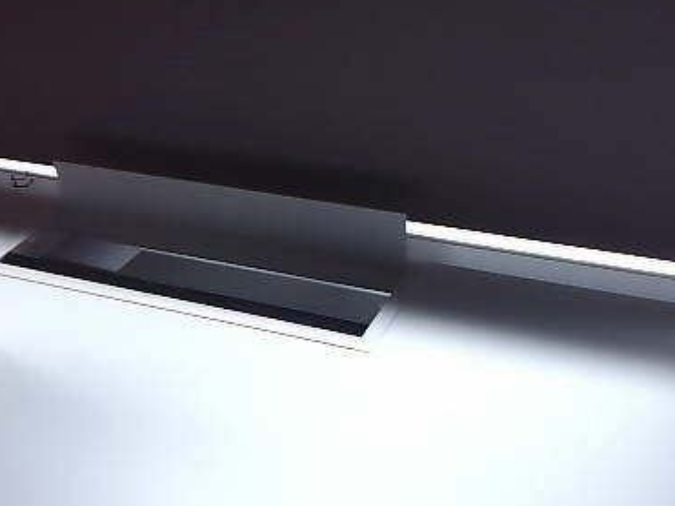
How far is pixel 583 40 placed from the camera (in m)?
0.583

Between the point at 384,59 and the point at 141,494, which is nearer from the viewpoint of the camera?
the point at 141,494

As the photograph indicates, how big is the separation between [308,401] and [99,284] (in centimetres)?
25.9

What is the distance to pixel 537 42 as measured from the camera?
0.599m

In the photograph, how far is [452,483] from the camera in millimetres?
518

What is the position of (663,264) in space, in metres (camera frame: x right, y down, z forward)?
(0.266, 0.009, 0.653)

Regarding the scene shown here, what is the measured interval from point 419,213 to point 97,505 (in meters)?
0.353

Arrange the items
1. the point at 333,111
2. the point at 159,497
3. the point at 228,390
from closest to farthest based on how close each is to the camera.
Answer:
the point at 159,497
the point at 228,390
the point at 333,111

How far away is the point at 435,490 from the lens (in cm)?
51.5

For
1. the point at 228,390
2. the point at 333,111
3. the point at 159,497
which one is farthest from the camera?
the point at 333,111

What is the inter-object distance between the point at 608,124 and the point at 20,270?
53.5 cm

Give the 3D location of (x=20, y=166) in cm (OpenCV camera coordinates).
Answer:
(-33.3, -9.0, 93.8)

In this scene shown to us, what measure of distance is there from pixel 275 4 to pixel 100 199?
27.3cm

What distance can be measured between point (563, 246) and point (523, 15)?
0.197 metres

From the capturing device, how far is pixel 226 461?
1.846ft

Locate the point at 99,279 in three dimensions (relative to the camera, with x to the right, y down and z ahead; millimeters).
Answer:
(-210, 24, 768)

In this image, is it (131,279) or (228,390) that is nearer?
(228,390)

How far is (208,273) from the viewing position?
29.69 inches

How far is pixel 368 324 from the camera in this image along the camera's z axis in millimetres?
665

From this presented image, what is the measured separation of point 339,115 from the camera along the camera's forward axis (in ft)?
2.342

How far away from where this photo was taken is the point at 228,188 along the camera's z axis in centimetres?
76.3

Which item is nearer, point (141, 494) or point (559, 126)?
point (141, 494)

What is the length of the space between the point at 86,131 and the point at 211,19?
0.216 meters
